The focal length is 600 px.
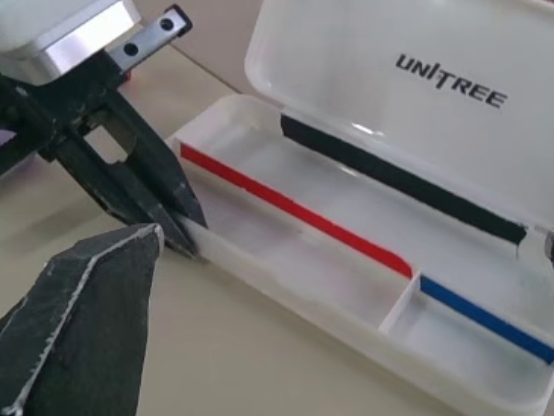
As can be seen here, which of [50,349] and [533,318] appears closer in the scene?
[50,349]

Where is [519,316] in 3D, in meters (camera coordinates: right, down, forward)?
(0.101, 0.045, 0.245)

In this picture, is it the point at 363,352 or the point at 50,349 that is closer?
the point at 50,349

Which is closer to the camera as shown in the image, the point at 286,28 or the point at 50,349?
the point at 50,349

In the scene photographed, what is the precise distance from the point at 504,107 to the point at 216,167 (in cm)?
13.7

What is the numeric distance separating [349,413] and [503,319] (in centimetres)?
7.5

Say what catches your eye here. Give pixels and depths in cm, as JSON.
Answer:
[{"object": "thin red strip", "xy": [295, 214], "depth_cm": 28.0}, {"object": "short blue strip", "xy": [486, 319], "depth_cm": 24.0}, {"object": "black strip", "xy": [399, 181], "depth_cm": 28.8}]

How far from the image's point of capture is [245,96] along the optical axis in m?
0.337

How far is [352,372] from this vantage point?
225mm

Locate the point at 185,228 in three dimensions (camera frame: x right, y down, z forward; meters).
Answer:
(-0.038, 0.008, 0.257)

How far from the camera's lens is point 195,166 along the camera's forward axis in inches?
11.91

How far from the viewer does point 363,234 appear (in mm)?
276

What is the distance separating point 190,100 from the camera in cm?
34.4

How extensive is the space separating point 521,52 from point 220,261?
0.154m

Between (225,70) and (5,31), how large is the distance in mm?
192

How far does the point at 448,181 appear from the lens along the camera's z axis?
0.275 m

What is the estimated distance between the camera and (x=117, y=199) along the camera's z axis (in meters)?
0.244

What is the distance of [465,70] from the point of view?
258 mm
